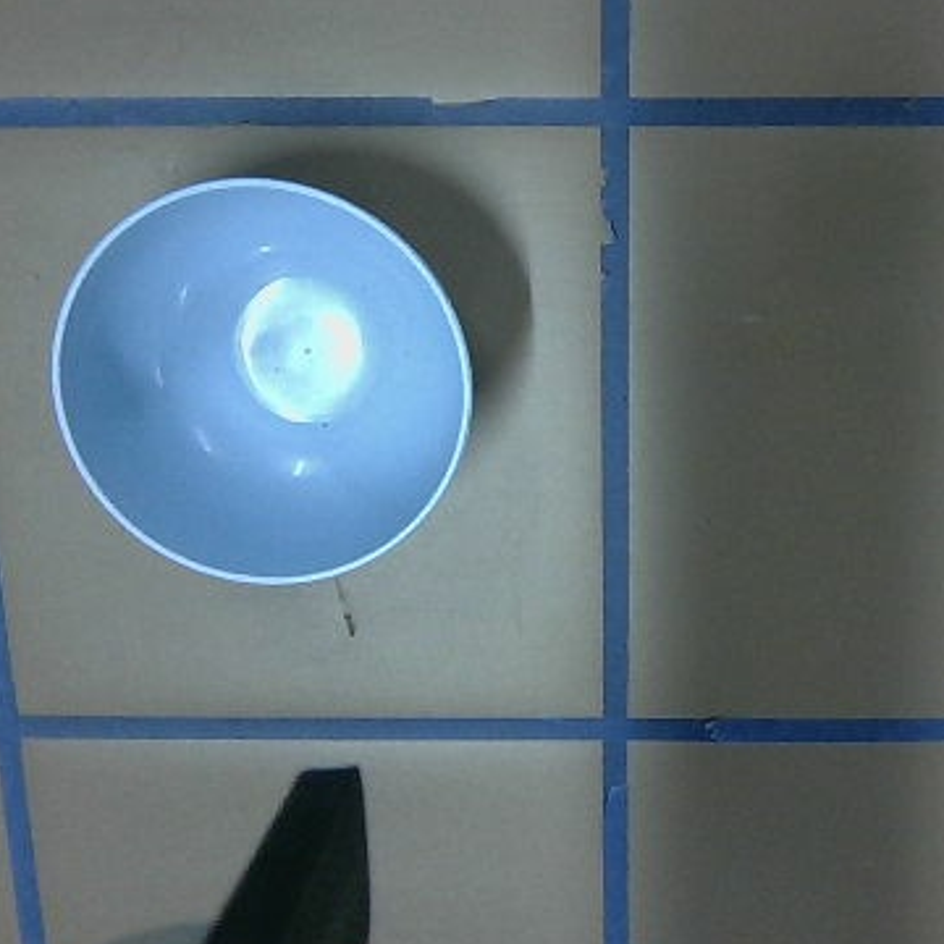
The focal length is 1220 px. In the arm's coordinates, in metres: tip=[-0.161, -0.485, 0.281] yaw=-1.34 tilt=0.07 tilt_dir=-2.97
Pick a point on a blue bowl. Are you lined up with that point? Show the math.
Blue bowl: pixel (263, 357)
Spot straight below the gripper: (675, 364)
Gap right in the image ≈ -0.151 m
Gap up in the image ≈ 0.006 m
Image right, in the arm's axes = (cos(yaw), sin(yaw)) = (cos(-1.34), sin(-1.34)) = (0.229, -0.973)
Image up, in the arm's axes = (-sin(yaw), cos(yaw)) = (0.973, 0.229)
Move = gap right · image right + gap up · image up = -0.151 · (0.229, -0.973) + 0.006 · (0.973, 0.229) = (-0.029, 0.148) m
New position = tip + move = (-0.161, -0.485) + (-0.029, 0.148) = (-0.190, -0.337) m
Distance to move = √((-0.029)² + 0.148²) = 0.151 m
Lined up (within 0.02 m)? 0.151 ≥ 0.02, so no
